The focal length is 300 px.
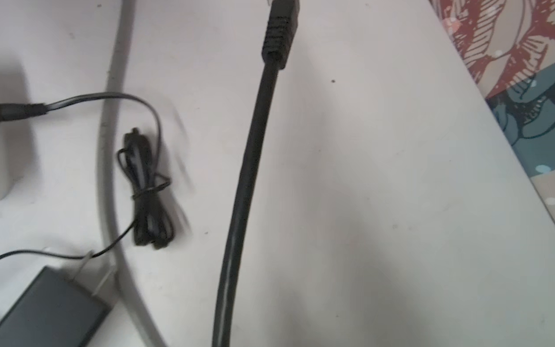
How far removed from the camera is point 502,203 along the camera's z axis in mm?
303

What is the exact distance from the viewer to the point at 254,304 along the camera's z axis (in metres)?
0.17

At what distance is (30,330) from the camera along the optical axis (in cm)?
10.1

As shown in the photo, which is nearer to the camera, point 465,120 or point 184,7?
point 184,7

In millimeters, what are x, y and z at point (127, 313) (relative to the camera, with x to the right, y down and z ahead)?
(-78, 69, 140)

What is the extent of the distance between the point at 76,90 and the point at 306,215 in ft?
0.53

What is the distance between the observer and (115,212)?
0.499 ft

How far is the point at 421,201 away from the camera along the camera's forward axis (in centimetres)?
26.1

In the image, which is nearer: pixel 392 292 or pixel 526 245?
pixel 392 292

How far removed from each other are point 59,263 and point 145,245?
4.4cm

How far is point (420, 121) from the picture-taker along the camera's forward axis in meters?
0.29

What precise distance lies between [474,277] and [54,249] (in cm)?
29.6

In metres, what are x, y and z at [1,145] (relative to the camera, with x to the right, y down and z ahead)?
(-0.142, -0.014, 0.132)

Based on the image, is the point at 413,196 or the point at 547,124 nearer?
the point at 413,196

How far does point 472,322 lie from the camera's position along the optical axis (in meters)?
0.24

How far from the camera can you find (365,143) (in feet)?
0.83

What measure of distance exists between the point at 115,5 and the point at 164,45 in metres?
0.04
